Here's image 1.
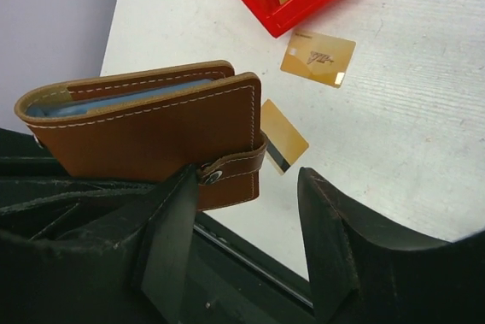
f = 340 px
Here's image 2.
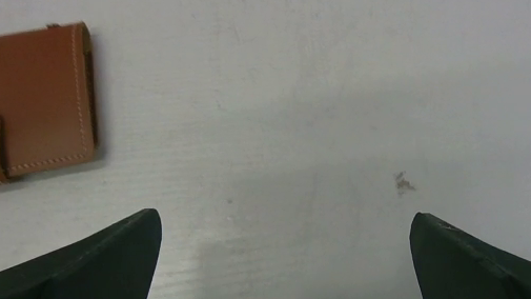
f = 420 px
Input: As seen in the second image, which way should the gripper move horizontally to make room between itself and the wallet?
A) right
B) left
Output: A)
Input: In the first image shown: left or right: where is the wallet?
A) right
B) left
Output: B)
